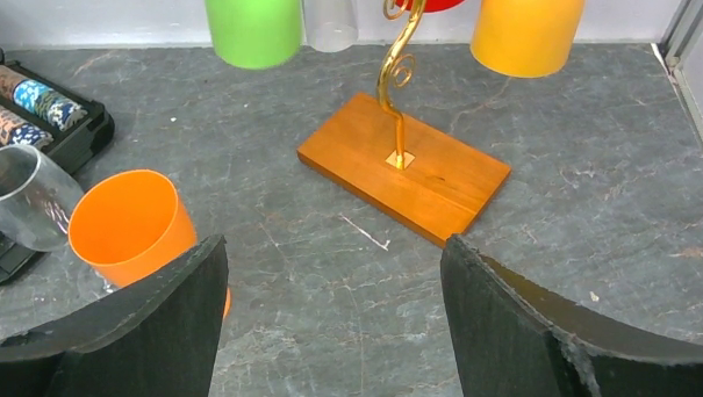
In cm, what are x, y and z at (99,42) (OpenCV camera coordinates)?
(-39.6, -24.5, 76.9)

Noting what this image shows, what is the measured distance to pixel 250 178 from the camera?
1.936 ft

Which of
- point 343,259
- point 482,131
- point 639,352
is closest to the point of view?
point 639,352

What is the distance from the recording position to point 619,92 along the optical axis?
0.625m

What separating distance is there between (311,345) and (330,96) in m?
0.329

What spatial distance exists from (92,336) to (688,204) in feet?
1.960

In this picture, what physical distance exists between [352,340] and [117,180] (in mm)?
249

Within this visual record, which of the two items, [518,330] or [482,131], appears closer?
[518,330]

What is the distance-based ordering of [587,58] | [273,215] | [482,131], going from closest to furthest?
[273,215], [482,131], [587,58]

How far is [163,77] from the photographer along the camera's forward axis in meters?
0.709

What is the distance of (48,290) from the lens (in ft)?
1.716

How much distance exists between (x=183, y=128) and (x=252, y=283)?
254mm

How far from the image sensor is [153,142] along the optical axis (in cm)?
63.6

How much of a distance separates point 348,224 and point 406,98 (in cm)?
20.3

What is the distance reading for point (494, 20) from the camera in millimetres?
398

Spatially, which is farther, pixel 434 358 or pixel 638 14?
pixel 638 14

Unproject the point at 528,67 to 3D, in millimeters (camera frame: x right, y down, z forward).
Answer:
(147, -109, 418)

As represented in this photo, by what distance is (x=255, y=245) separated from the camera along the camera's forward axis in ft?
1.760

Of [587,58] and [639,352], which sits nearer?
[639,352]

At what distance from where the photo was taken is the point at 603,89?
2.068ft

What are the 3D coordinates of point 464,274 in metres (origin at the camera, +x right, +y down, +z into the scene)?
(0.027, 0.018, 0.122)

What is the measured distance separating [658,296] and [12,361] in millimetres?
535

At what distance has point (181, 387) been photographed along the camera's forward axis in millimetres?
104
